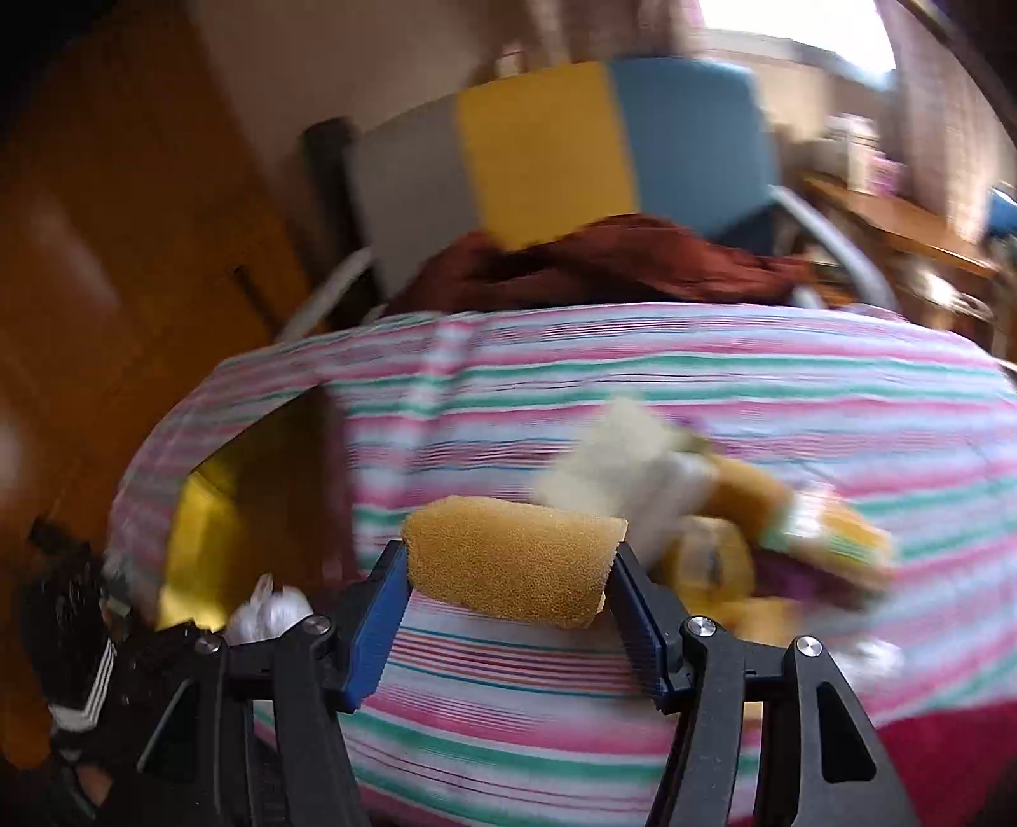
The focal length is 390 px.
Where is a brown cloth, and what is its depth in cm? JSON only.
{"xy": [604, 268], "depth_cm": 51.1}
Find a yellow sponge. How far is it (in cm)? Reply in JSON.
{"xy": [509, 560], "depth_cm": 12.1}
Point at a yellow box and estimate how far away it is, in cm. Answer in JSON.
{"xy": [204, 541], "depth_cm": 40.0}
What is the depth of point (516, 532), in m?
0.125
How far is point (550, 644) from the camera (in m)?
0.238
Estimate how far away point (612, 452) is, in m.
0.229
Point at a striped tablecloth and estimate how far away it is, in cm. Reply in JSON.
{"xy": [700, 382], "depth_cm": 34.9}
